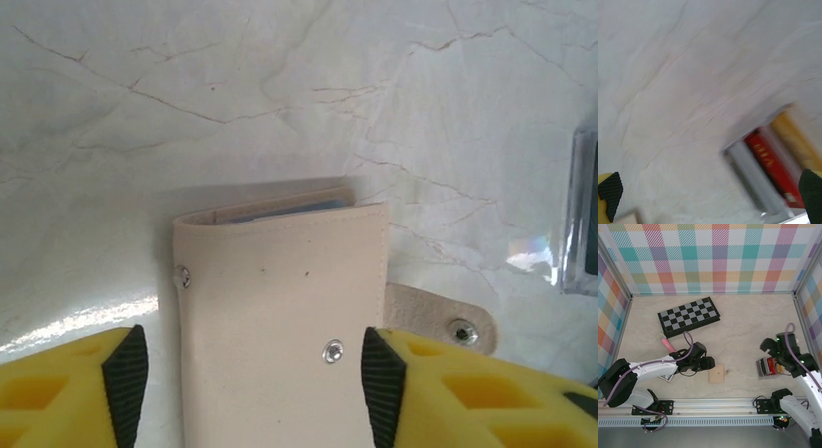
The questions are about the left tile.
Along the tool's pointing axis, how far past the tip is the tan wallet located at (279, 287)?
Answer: around 3.8 cm
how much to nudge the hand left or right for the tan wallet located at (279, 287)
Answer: right by 0.8 cm
